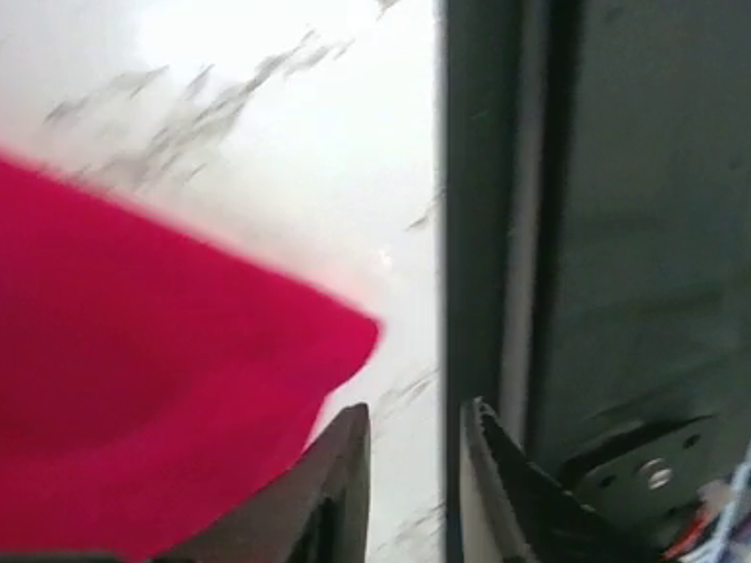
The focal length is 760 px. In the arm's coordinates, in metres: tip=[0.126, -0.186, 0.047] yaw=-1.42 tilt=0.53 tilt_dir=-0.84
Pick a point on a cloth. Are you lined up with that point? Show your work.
Cloth: at (32, 369)
Where the gripper would land: (336, 318)
Error right in the picture ≈ -0.064 m
Error up in the picture ≈ 0.012 m (measured in the arm's xy plane; from this camera angle, the point appears below the landing spot)
Picture right, in the arm's axes = (cos(yaw), sin(yaw)) = (cos(-1.42), sin(-1.42)) = (0.150, -0.989)
Picture up, in the arm's axes = (-sin(yaw), cos(yaw)) = (0.989, 0.150)
Move = error right * picture right + error up * picture up = -0.064 * (0.150, -0.989) + 0.012 * (0.989, 0.150) = (0.002, 0.065) m
New position = tip + move = (0.126, -0.186) + (0.002, 0.065) = (0.128, -0.121) m
Distance to move = sqrt(0.002^2 + 0.065^2) = 0.065 m
Lined up (within 0.02 m)? 0.065 >= 0.02, so no
